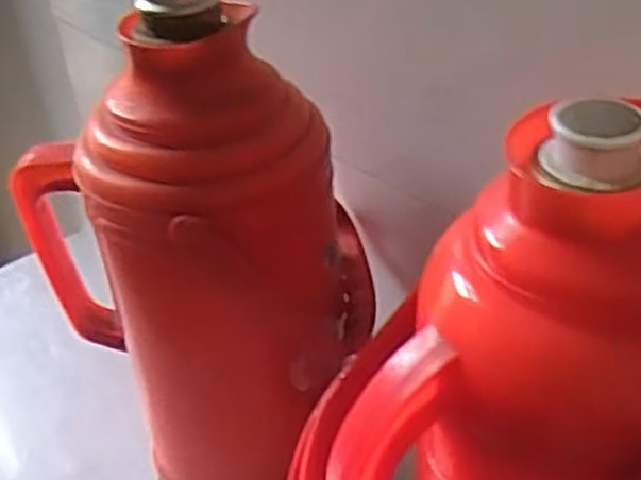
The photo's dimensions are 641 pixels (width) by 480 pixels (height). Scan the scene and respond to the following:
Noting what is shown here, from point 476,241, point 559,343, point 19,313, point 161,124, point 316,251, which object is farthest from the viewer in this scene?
point 19,313

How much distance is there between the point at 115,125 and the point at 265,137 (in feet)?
0.273

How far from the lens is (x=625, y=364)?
0.321 meters

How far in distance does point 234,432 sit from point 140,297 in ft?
0.380

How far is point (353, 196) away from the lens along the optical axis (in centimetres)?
62.8

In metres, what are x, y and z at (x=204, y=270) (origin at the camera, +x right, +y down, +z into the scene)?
(-0.063, 0.016, 0.483)

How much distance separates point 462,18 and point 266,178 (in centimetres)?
14.1

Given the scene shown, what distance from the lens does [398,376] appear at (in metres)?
0.358

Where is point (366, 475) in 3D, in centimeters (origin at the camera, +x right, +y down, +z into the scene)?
(2.1, 10.7, 38.6)

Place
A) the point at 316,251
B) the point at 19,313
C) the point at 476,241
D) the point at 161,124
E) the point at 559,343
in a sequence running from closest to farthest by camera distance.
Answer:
the point at 559,343, the point at 476,241, the point at 161,124, the point at 316,251, the point at 19,313

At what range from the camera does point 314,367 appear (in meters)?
0.549

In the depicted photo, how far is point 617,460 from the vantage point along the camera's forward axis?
1.104 ft

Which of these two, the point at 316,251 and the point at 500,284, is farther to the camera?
the point at 316,251

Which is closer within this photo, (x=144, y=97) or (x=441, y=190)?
(x=144, y=97)

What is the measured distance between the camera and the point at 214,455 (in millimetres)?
596

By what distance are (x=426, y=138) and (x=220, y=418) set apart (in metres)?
0.230

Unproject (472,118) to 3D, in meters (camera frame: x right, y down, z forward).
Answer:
(0.096, -0.078, 0.522)

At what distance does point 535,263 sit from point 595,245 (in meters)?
0.026

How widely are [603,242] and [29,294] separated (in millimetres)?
677

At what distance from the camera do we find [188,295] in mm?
506

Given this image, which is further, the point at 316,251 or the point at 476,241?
the point at 316,251

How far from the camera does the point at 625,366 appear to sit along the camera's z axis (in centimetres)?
32.2

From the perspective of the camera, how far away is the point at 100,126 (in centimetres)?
50.1
